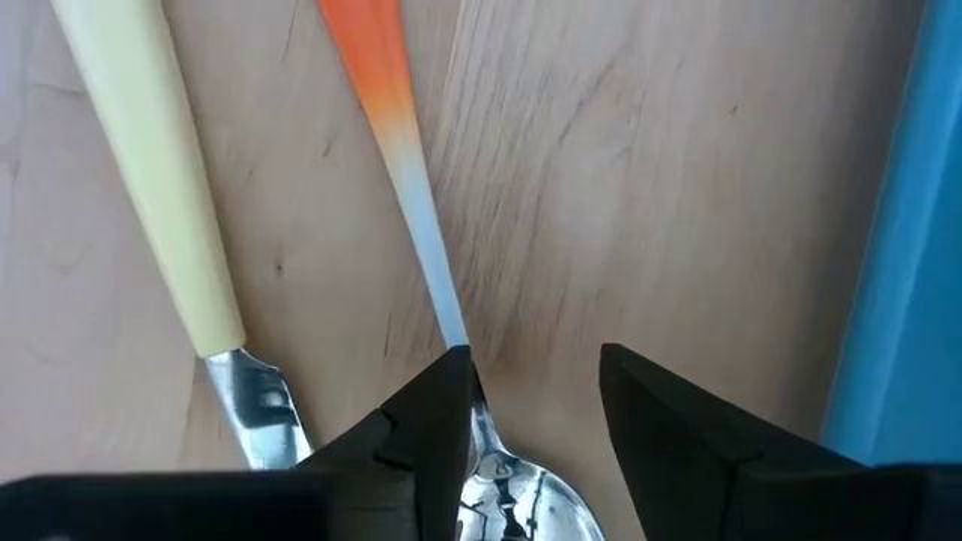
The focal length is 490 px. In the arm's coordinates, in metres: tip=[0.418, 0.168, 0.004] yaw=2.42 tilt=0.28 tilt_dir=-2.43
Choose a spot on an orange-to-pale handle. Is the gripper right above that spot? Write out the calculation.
Orange-to-pale handle: pixel (409, 151)
Where the gripper would land: (528, 358)
Gap right in the picture: about -0.026 m
Gap up in the picture: about 0.046 m
Picture right, in the arm's axes = (cos(yaw), sin(yaw)) = (cos(2.42), sin(2.42)) = (-0.751, 0.661)
Picture up, in the arm's axes = (-sin(yaw), cos(yaw)) = (-0.661, -0.751)
Move = gap right * picture right + gap up * picture up = -0.026 * (-0.751, 0.661) + 0.046 * (-0.661, -0.751) = (-0.011, -0.052) m
Goal = tip + move = (0.418, 0.168) + (-0.011, -0.052) = (0.407, 0.116) m
Distance to move = sqrt((-0.011)^2 + (-0.052)^2) = 0.053 m
Lined up (within 0.02 m)? 0.053 >= 0.02, so no
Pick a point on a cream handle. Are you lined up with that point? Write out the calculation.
Cream handle: pixel (151, 179)
Where the gripper would land: (528, 358)
Gap right in the picture: about -0.078 m
Gap up in the picture: about 0.040 m
Picture right, in the arm's axes = (cos(yaw), sin(yaw)) = (cos(2.42), sin(2.42)) = (-0.751, 0.661)
Picture up, in the arm's axes = (-sin(yaw), cos(yaw)) = (-0.661, -0.751)
Move = gap right * picture right + gap up * picture up = -0.078 * (-0.751, 0.661) + 0.040 * (-0.661, -0.751) = (0.032, -0.082) m
Goal = tip + move = (0.418, 0.168) + (0.032, -0.082) = (0.450, 0.086) m
Distance to move = sqrt(0.032^2 + (-0.082)^2) = 0.088 m
Lined up (within 0.02 m)? 0.088 >= 0.02, so no
